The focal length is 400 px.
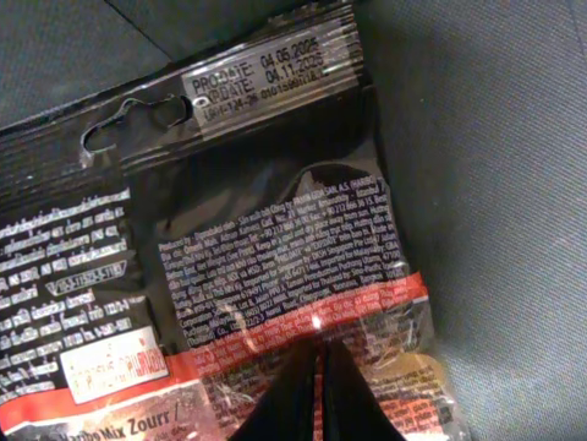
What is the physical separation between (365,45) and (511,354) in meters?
0.090

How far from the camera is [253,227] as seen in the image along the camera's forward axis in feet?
0.310

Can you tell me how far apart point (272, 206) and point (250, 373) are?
4.0 cm

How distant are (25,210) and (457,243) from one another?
0.360 ft

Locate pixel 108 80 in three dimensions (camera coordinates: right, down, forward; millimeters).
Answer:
(-44, -34, 98)

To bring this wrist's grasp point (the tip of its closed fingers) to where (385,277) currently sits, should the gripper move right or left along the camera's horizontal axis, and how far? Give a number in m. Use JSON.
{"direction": "right", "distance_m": 0.018}

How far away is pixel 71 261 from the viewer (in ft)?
0.322

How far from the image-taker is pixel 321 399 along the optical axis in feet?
0.286

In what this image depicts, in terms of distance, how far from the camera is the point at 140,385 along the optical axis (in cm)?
9.6

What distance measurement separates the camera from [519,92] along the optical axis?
0.326 ft

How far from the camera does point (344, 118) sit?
0.309 ft

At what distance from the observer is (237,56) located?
0.096 metres

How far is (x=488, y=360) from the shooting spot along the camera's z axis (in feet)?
0.343

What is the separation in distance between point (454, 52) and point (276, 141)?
51mm

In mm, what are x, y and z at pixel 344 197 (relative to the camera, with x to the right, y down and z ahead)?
(12, -5, 93)

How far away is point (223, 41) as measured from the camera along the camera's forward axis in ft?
0.316

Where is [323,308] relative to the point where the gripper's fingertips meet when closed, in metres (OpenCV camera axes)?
(0.003, -0.013, -0.001)

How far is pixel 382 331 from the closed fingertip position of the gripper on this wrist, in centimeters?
1.9

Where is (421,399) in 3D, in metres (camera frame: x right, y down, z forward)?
(0.032, 0.045, 0.096)

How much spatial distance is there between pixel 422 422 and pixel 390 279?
3.7 centimetres

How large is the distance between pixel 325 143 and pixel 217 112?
2.7 cm
